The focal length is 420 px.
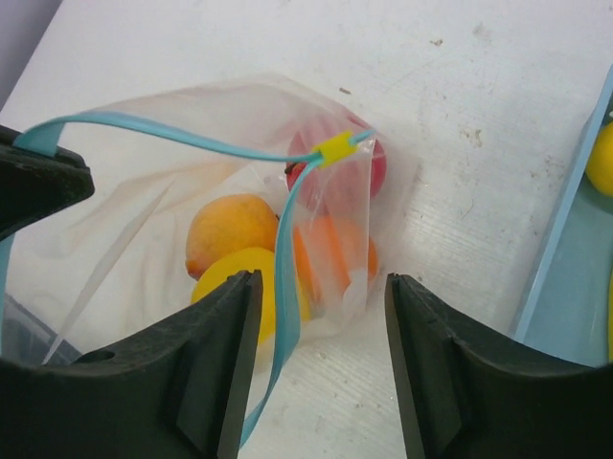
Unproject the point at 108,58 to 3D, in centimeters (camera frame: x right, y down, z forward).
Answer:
(-22.4, -19.4, 48.1)

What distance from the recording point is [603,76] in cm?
31.6

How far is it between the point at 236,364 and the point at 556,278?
0.28 m

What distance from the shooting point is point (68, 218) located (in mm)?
462

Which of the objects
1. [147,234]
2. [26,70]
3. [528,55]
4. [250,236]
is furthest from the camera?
[26,70]

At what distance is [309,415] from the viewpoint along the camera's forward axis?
34.5 cm

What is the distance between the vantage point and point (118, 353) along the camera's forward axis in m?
0.08

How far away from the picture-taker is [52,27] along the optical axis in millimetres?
519

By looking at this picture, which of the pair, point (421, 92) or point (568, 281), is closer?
point (568, 281)

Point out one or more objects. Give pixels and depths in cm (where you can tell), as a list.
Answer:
- zipper strip (286, 277)
- yellow slider (336, 148)
- mango (232, 225): 30.5 cm

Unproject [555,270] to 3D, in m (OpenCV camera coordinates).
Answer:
(0.189, 0.031, 0.304)

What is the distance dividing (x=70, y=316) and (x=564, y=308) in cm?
45.4

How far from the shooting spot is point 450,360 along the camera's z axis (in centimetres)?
7.8

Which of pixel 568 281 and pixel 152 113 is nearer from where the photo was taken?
pixel 568 281

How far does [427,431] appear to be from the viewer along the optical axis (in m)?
0.10

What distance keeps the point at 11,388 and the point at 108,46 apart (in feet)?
1.75

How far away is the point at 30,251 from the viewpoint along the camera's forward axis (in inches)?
18.54

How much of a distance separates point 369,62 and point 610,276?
10.54 inches
